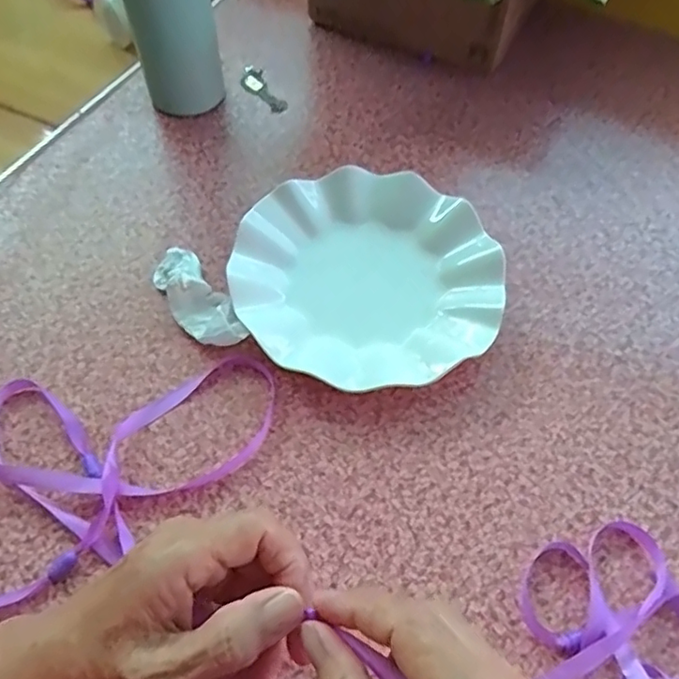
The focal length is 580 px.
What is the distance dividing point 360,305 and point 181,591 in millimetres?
225

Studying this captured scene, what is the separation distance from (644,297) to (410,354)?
18.5cm

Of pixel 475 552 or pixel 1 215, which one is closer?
pixel 475 552

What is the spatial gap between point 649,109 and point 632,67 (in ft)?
0.19

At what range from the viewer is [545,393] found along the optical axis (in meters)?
0.38

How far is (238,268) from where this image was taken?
0.40 meters

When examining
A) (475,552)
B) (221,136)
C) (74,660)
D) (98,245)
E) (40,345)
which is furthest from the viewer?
(221,136)

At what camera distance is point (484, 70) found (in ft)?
1.77

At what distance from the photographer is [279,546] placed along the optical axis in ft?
0.81

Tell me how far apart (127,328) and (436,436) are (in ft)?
0.71

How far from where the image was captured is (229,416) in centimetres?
36.4

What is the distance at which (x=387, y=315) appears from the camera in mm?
398

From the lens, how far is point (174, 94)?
486 mm

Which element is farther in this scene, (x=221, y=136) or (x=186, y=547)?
(x=221, y=136)

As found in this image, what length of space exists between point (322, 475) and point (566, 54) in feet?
1.56

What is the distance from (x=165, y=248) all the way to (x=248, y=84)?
0.19m

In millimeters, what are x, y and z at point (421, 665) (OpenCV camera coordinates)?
(28, 112, 201)

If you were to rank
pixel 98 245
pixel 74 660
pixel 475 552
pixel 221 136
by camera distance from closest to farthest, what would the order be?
pixel 74 660, pixel 475 552, pixel 98 245, pixel 221 136

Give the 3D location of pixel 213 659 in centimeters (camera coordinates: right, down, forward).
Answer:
(-4.8, 12.2, 22.1)

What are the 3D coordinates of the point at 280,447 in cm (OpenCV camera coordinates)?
(-3.6, 6.6, 35.4)

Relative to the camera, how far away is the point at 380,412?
0.37 meters

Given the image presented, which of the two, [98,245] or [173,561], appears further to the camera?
[98,245]

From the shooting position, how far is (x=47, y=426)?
14.01 inches
